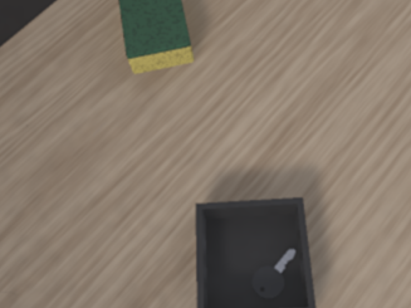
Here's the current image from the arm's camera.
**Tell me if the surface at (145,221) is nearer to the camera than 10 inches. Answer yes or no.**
No

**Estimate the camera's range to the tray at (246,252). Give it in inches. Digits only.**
15.9

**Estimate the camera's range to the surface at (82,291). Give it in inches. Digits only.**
16.0

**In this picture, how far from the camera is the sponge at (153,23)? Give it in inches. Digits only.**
19.1

